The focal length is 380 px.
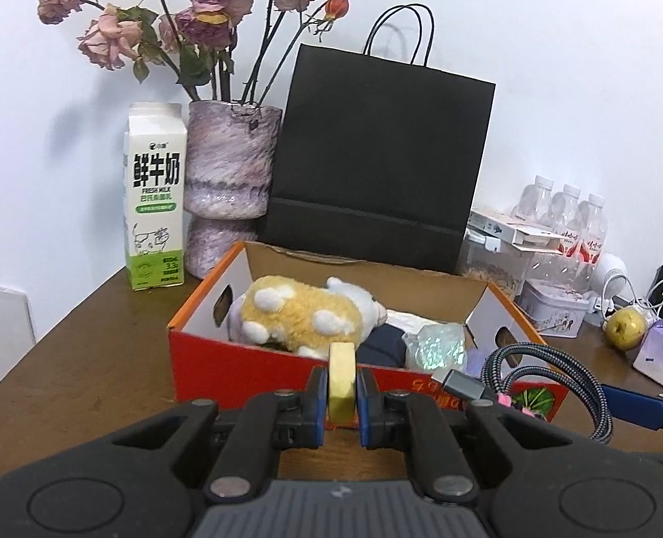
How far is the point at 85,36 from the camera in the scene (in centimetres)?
27.3

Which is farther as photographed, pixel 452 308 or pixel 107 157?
pixel 107 157

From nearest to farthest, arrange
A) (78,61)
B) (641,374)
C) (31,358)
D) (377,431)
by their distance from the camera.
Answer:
(377,431), (31,358), (641,374), (78,61)

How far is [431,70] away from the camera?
0.41 meters

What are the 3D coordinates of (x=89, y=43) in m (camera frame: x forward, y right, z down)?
(0.275, -0.245, -0.230)

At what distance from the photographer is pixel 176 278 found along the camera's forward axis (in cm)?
47.2

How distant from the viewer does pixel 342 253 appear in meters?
0.49

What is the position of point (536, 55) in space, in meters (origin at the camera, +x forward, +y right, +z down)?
(0.485, 0.331, -0.356)

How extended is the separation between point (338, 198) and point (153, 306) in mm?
261

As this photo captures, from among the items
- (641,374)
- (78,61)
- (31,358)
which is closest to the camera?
(31,358)

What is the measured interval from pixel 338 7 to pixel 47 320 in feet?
2.66

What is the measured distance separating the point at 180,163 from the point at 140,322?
193 millimetres

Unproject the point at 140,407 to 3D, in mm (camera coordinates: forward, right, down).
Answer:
(266, -156, 111)

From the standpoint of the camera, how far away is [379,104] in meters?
0.43

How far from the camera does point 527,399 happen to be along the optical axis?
0.869 ft

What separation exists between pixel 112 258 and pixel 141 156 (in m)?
0.31

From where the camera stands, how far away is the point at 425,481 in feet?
0.19

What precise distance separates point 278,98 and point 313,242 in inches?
9.46

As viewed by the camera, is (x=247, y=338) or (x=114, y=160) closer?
(x=247, y=338)

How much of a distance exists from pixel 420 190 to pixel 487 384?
0.32 m

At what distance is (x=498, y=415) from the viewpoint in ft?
0.27

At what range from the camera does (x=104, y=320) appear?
368mm
